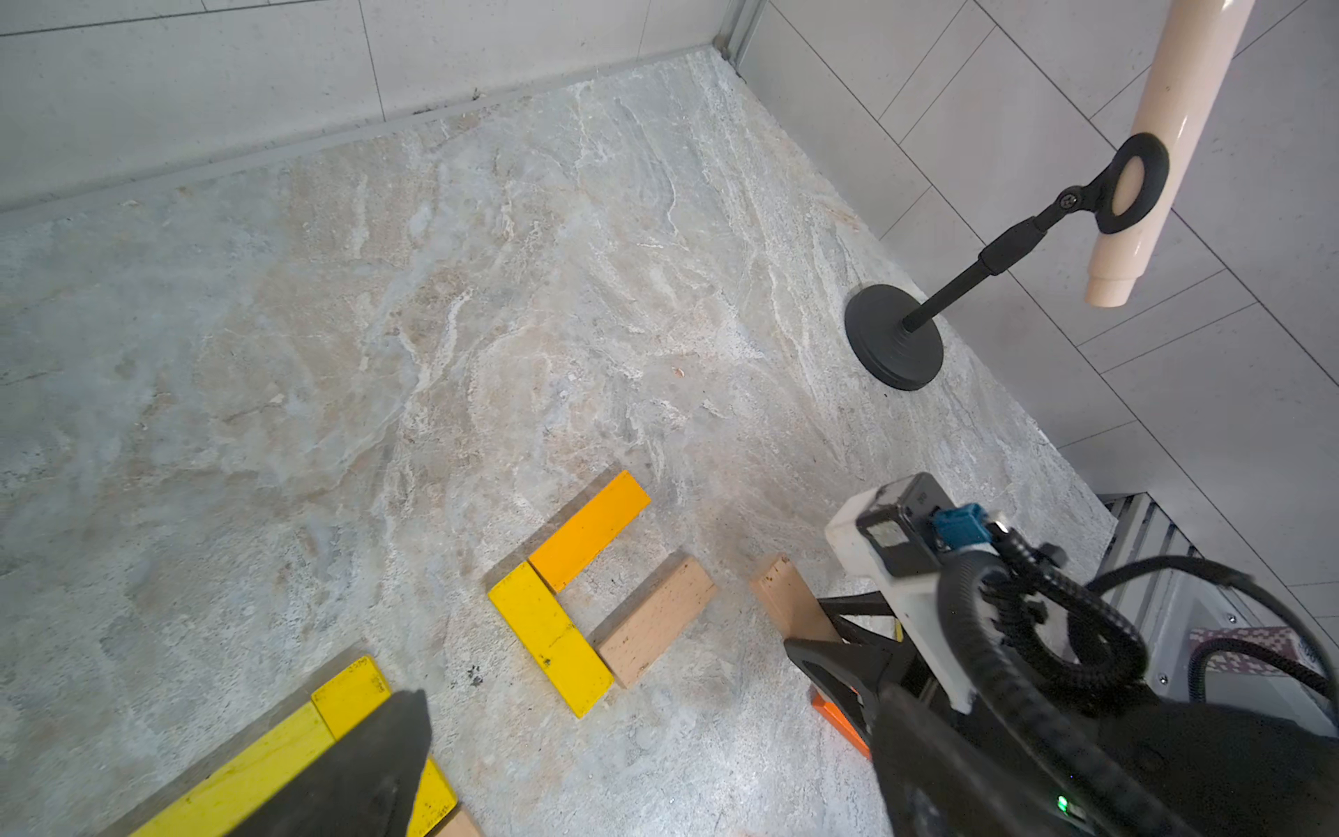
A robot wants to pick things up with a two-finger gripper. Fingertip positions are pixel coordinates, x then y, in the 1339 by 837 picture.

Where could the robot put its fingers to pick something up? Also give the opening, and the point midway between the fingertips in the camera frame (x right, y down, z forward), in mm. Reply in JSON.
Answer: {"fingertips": [[521, 679], [586, 614]], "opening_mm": 51, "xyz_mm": [-59, 121, 292]}

